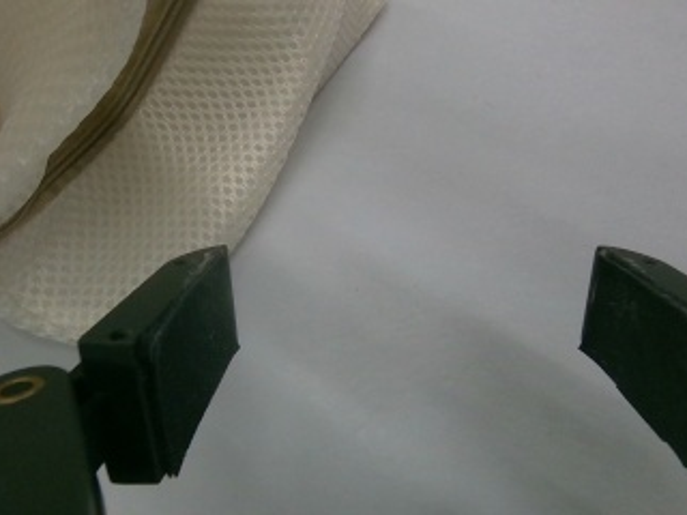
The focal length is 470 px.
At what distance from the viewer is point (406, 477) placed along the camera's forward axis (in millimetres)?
121

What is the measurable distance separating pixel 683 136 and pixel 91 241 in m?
0.212

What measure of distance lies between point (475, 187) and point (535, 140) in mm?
29

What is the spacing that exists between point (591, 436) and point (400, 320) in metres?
0.060

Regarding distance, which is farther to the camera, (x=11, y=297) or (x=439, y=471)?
(x=11, y=297)

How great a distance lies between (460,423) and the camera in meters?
0.124

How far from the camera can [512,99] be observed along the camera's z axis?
17.3 centimetres

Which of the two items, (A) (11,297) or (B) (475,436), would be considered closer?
(B) (475,436)

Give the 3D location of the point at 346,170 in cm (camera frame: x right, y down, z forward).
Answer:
(0.2, -3.2, 17.2)

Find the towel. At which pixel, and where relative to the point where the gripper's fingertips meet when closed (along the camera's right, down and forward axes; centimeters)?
(144,138), offset (-9.6, -5.4, 8.0)

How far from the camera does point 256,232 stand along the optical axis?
0.550 feet

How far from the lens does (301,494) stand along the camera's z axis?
0.126 meters

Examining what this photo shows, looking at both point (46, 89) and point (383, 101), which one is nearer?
point (46, 89)

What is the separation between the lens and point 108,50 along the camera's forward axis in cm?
12.3

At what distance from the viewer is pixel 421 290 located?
0.145 meters

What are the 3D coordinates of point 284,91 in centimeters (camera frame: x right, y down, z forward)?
(-2.3, -6.5, 18.5)

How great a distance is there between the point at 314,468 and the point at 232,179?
4.21 inches

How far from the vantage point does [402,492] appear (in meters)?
0.120
